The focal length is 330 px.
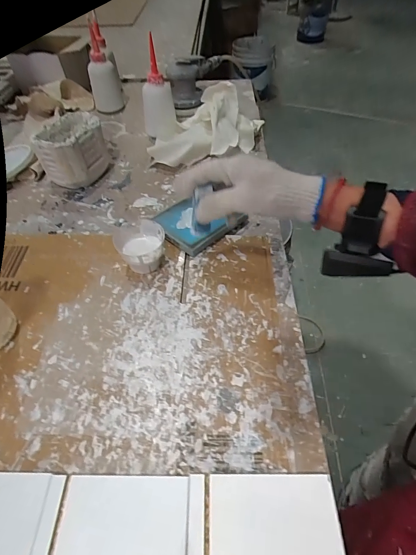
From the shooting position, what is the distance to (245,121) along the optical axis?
2.115ft

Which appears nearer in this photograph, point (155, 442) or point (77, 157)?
point (155, 442)

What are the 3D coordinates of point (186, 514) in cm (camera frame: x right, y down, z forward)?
(-1.8, 19.5, 27.4)

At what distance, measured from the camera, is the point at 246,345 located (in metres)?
0.379

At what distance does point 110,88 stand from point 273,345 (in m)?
0.673

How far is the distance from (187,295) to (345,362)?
984mm

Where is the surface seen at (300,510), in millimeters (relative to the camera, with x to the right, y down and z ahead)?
(75, 189, 270)

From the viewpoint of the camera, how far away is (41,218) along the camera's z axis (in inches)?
20.89

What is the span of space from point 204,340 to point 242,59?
244.7 centimetres

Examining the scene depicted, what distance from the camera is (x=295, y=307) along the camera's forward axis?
16.45 inches

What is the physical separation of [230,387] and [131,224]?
0.988 ft

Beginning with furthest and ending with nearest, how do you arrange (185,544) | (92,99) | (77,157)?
(92,99) > (77,157) > (185,544)

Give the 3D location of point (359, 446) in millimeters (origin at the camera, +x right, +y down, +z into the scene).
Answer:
(458, 509, 1005)

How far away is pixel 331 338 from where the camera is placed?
1264mm

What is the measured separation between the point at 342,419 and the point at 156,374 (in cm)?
93.0

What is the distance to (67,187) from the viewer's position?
57.4 centimetres

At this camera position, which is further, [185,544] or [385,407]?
[385,407]

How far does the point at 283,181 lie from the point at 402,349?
114.3cm

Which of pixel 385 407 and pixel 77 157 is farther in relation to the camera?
pixel 385 407

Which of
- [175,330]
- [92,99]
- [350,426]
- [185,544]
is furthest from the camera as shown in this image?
[350,426]

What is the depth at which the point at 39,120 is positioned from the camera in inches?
27.93

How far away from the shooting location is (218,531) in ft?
0.875

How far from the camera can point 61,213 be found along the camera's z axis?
1.768ft
